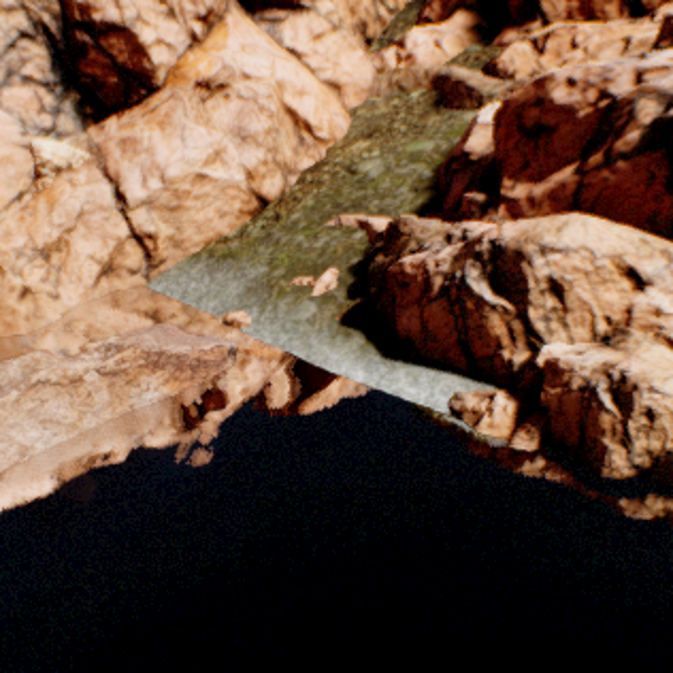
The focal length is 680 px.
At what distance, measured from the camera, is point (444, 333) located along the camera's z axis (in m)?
23.0

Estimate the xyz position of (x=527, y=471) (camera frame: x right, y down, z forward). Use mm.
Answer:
(4953, 3673, 18550)

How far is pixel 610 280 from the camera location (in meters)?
21.0

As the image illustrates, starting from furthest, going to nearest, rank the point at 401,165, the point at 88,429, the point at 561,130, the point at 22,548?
the point at 401,165 → the point at 561,130 → the point at 88,429 → the point at 22,548

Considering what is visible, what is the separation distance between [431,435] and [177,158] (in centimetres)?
2292

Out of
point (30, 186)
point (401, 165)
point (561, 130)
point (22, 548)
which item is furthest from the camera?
point (30, 186)

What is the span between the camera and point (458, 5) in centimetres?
4908

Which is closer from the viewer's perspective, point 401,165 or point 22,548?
point 22,548

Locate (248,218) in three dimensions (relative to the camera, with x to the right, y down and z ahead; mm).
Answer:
(-4910, -6171, 36853)

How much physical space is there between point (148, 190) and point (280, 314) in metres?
12.6

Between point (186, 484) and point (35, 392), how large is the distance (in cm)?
688

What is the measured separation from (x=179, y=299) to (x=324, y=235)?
7618 mm

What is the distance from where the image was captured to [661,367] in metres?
18.3

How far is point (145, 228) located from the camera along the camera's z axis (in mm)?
35929

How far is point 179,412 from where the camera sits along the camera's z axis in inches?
913

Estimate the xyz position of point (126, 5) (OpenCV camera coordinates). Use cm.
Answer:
(-1246, -1914, 4059)

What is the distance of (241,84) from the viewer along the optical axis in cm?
3995

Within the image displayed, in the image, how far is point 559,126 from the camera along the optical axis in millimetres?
25440

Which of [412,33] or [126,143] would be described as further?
[412,33]

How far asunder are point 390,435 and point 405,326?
15.7 ft

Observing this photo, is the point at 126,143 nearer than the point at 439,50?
Yes

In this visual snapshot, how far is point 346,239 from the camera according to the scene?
103 feet

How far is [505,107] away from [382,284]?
7934 millimetres
